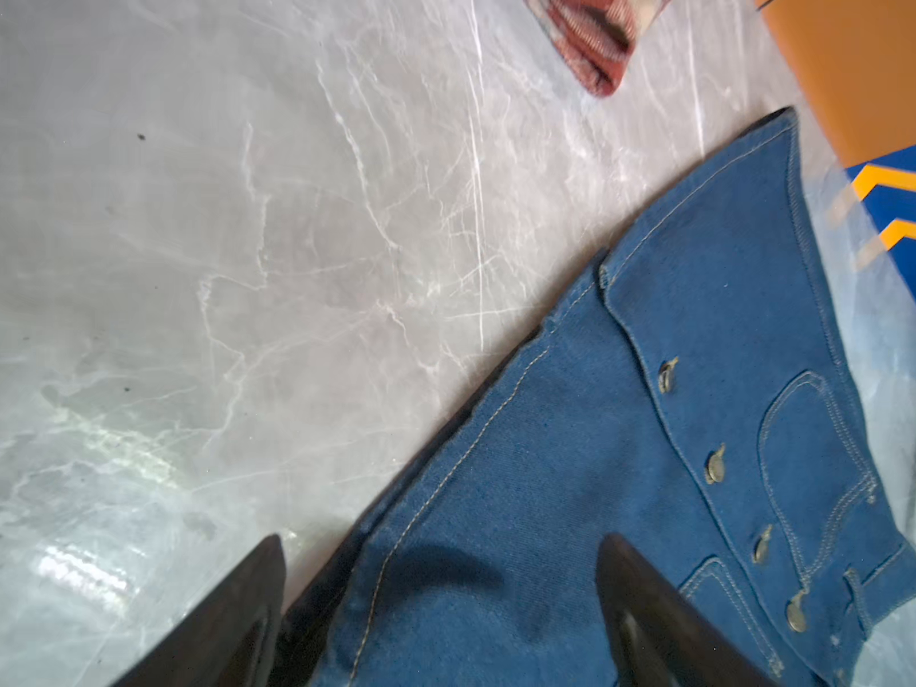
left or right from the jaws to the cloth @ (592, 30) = right
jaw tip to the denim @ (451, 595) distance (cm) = 10.2
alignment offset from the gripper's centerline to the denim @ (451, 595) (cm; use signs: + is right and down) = [0.5, 9.1]
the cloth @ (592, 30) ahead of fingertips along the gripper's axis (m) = 0.214
